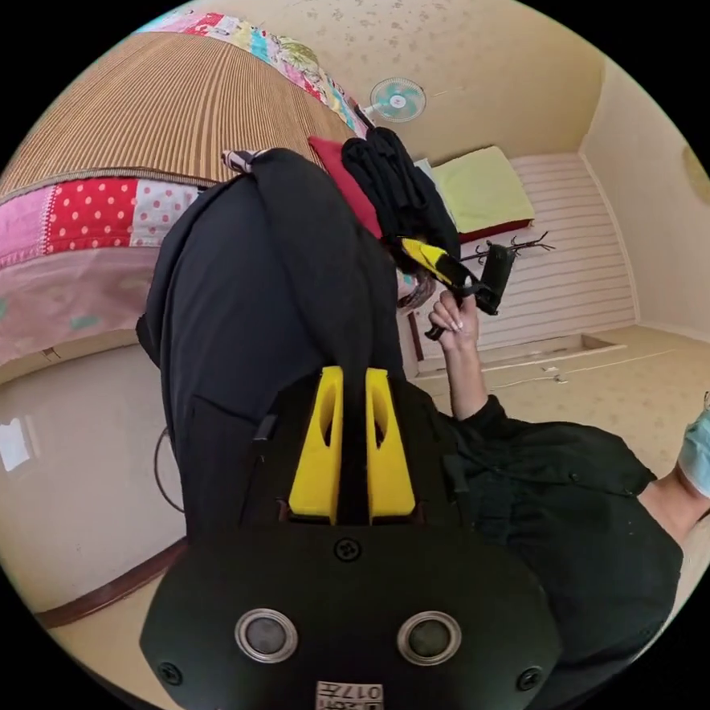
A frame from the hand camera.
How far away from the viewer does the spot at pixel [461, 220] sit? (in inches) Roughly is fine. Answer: 89in.
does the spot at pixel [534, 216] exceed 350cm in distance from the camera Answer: No.
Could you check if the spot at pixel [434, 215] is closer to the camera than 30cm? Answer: No.
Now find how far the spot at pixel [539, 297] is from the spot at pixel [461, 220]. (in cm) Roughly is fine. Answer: 135cm.
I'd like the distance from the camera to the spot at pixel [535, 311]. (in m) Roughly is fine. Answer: 2.31m.
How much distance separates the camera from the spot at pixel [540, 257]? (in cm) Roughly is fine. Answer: 211cm.
